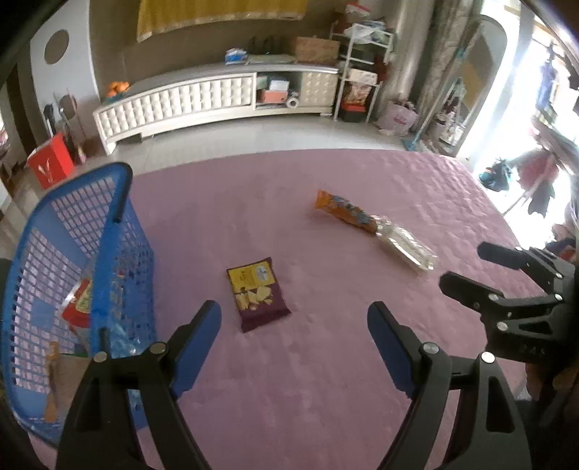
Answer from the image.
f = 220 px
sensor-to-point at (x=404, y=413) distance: 16 centimetres
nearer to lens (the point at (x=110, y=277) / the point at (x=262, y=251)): the point at (x=110, y=277)
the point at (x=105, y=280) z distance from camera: 10 centimetres
